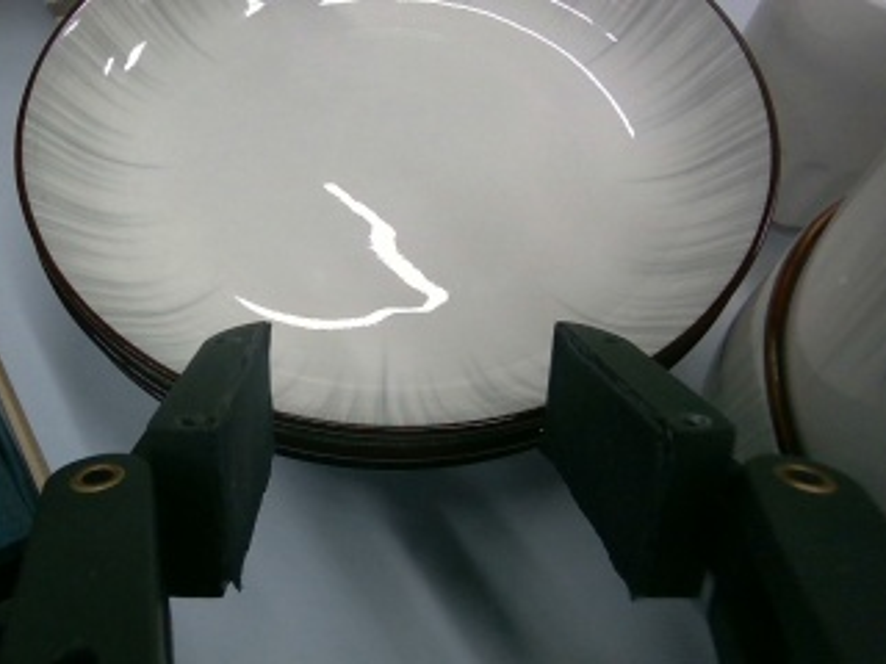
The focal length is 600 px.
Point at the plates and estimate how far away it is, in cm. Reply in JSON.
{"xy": [400, 167], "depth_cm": 18.5}
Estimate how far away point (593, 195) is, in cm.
17.1
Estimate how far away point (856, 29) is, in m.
0.136
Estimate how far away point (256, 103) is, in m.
0.196
